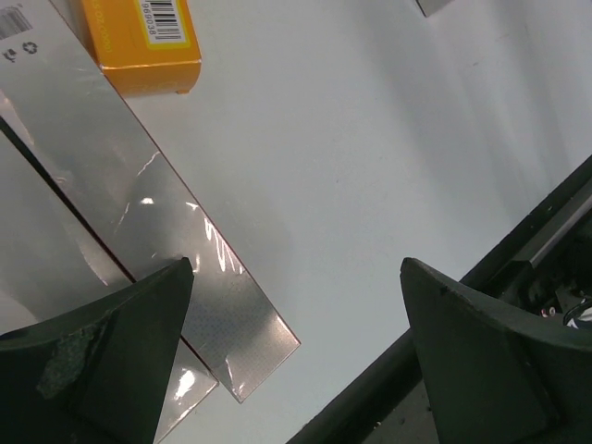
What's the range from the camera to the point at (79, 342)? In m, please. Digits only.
0.075

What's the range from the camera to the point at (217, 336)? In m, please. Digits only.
0.161

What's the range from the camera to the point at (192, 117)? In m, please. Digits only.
0.216

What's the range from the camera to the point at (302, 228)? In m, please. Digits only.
0.250

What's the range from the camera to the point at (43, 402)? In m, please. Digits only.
0.065

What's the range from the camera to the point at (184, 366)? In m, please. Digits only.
0.153

